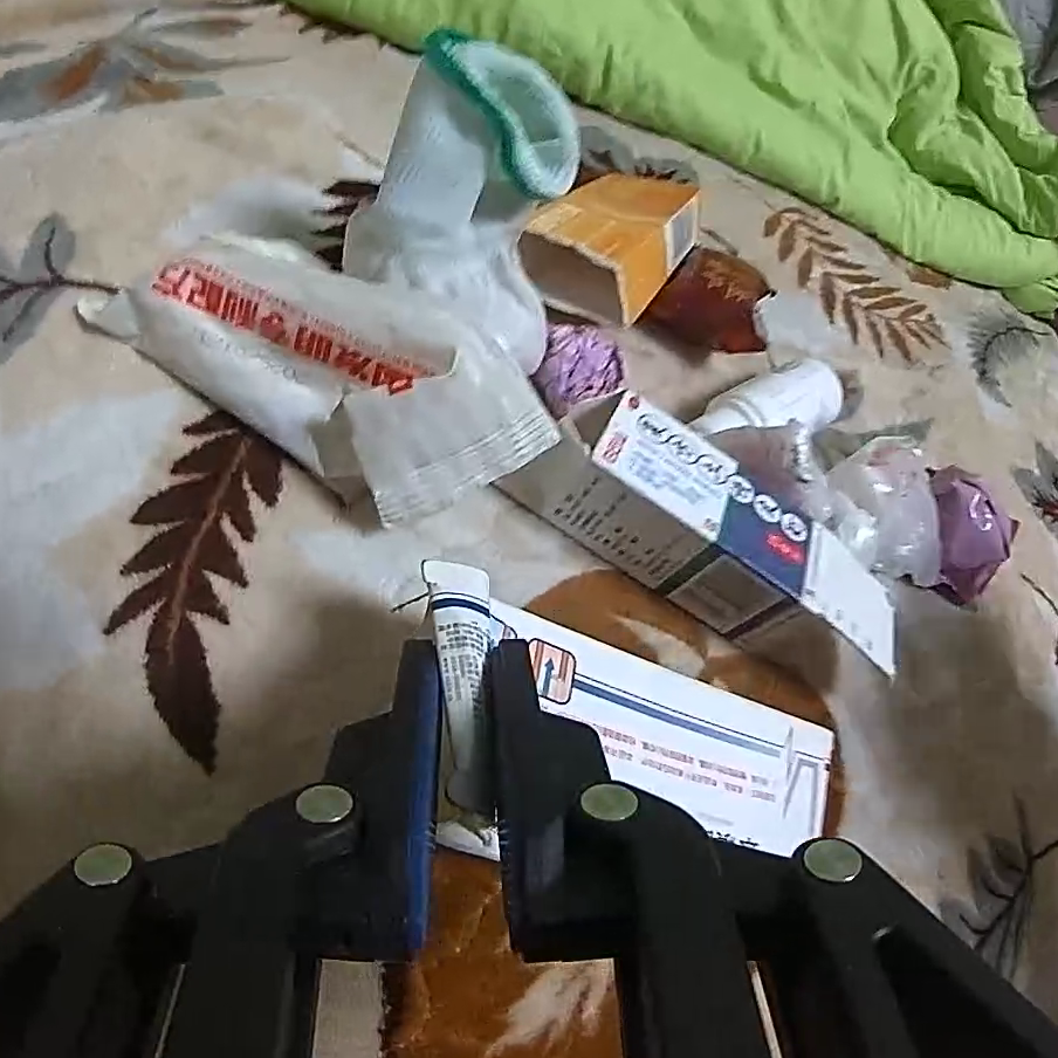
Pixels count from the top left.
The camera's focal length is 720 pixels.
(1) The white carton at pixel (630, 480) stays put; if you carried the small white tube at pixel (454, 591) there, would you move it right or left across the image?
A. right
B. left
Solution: A. right
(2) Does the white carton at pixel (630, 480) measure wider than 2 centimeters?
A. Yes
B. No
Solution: A. Yes
